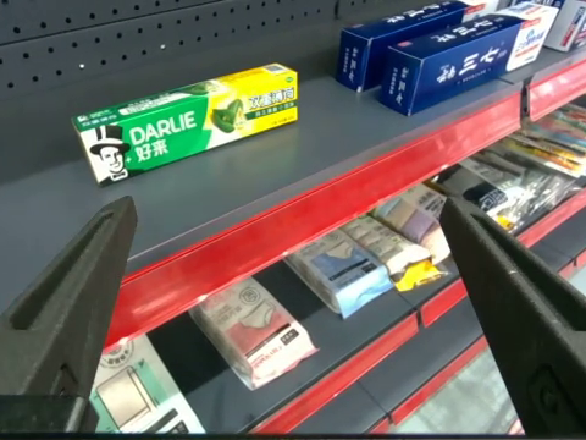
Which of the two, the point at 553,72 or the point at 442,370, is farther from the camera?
the point at 442,370

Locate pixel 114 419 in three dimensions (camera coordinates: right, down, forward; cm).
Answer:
(-23.3, 26.1, 49.8)

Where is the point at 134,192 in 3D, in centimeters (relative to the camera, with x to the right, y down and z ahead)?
(-12.4, -2.1, 30.3)

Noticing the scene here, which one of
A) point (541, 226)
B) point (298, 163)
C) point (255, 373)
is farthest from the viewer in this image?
point (541, 226)

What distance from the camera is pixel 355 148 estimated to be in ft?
1.13

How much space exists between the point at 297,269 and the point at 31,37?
0.56 m

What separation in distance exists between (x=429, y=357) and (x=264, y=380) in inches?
25.89

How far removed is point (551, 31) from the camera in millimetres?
527

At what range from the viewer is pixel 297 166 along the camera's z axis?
325 millimetres

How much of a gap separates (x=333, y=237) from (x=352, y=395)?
470mm

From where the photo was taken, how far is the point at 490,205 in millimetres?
809

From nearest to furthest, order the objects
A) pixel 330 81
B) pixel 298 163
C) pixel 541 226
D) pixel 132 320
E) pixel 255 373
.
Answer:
pixel 132 320
pixel 298 163
pixel 330 81
pixel 255 373
pixel 541 226

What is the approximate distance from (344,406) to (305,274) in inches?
17.83

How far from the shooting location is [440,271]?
0.81m

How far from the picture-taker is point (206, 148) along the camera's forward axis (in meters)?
0.34

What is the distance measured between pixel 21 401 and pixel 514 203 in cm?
91.8

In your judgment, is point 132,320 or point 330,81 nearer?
point 132,320

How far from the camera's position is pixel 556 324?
0.09 metres

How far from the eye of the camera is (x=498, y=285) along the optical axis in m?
0.10

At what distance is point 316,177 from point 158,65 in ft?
1.00

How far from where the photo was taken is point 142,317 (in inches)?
10.11

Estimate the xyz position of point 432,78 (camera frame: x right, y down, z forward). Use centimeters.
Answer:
(12.8, -13.0, 37.9)

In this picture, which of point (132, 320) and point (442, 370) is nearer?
point (132, 320)
